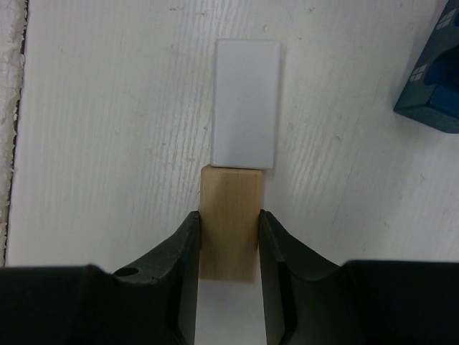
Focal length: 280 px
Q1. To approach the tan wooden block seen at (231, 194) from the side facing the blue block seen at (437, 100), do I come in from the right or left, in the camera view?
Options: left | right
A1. right

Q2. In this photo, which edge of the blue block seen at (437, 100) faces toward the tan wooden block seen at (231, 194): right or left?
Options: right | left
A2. left

